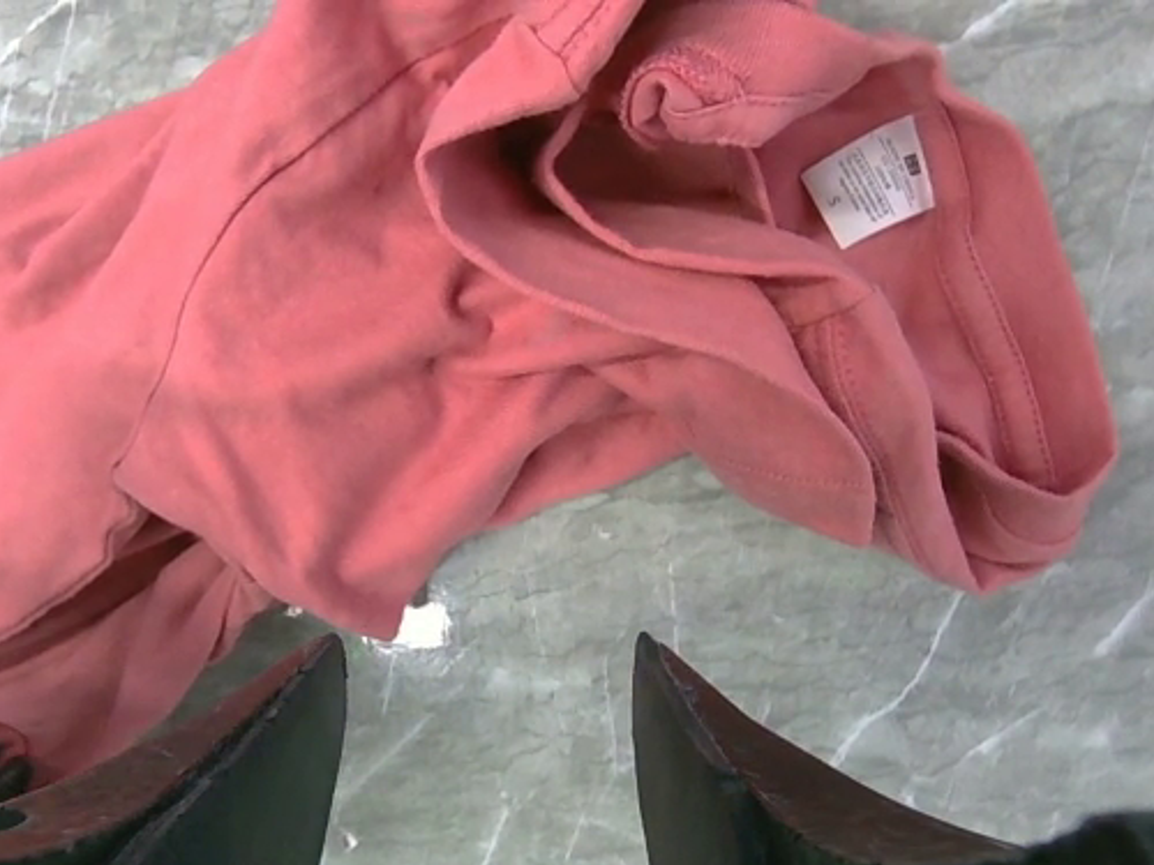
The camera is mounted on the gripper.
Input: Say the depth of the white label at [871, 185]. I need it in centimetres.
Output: ~24.3cm.
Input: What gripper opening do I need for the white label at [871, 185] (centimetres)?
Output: ~3.1cm.
